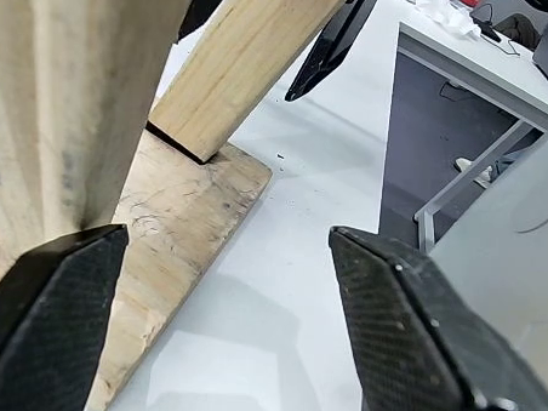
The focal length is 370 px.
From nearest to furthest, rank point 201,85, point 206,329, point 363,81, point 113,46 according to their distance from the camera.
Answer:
point 113,46 → point 206,329 → point 201,85 → point 363,81

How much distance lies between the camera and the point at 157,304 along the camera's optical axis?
0.139 m

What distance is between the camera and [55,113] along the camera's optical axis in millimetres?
67

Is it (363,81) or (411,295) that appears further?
(363,81)

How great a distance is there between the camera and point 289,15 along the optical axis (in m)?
0.178

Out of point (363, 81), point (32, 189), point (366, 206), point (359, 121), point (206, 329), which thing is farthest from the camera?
point (363, 81)

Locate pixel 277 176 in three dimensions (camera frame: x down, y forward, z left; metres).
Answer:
(-0.019, 0.246, -0.002)

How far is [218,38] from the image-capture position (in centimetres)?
18.7

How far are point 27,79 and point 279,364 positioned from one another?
5.44 inches

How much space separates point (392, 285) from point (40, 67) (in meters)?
0.073

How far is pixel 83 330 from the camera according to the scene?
7.0 cm

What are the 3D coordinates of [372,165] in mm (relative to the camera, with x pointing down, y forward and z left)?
(-32, 307, -79)

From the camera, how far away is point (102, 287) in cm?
7.8

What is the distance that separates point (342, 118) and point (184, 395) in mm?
279

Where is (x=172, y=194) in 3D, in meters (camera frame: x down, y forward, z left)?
(-0.006, 0.183, 0.052)

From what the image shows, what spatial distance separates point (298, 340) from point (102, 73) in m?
0.143

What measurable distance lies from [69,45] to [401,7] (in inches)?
37.22

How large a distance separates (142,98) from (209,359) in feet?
0.355

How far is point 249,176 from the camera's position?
0.714ft

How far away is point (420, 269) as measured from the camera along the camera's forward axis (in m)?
0.069

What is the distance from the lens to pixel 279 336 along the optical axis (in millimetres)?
165

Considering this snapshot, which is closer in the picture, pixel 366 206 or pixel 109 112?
pixel 109 112

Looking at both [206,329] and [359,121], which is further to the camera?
[359,121]
